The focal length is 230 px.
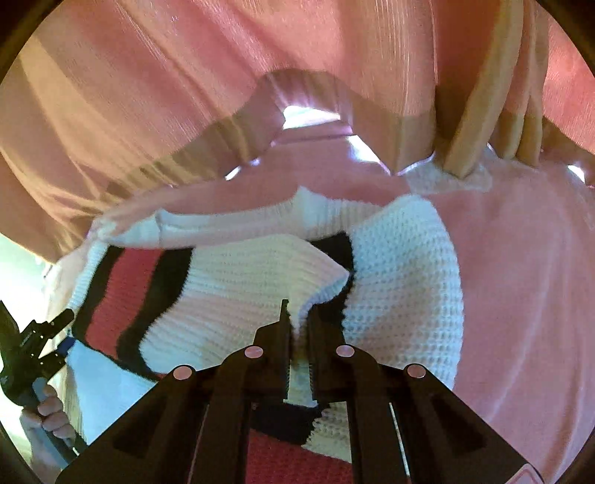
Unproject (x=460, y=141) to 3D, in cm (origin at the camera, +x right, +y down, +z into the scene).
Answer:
(15.5, -10.4, 15.9)

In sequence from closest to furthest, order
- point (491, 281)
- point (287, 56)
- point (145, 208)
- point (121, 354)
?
point (491, 281), point (121, 354), point (287, 56), point (145, 208)

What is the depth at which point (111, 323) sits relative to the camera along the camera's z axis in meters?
0.179

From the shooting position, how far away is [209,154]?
266 millimetres

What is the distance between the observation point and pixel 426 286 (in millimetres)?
111

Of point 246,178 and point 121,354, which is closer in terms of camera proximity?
point 121,354

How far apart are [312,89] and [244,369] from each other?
0.303m

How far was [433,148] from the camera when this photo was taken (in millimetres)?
197

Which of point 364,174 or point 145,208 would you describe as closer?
point 364,174

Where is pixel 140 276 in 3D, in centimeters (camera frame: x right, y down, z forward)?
(-16.7, 2.7, 19.8)

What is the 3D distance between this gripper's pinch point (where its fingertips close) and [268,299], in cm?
2.3

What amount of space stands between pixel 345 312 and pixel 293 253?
0.048 m

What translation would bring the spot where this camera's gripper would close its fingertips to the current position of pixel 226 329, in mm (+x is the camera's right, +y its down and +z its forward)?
(-47, 14, 6)

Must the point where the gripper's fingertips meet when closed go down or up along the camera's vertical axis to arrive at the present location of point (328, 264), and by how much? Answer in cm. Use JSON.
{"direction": "up", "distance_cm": 2.8}

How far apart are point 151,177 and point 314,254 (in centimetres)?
30.3

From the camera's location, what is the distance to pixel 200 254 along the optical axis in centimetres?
18.2

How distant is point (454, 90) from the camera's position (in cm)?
14.4

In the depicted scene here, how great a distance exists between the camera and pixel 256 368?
74 millimetres

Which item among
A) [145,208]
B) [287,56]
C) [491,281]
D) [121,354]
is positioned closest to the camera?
[491,281]

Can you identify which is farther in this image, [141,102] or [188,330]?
[141,102]

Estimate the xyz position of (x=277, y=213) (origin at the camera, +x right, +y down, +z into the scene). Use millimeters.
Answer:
(-18, -32, 202)

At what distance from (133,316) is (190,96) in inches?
9.80

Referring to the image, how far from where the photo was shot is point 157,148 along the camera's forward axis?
0.782ft

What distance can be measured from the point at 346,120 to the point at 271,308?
23.8 cm

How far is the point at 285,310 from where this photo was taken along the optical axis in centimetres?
11.4

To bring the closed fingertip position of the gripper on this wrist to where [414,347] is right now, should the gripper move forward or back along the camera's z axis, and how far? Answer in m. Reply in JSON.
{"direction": "back", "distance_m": 0.032}

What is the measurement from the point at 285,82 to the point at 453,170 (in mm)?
234
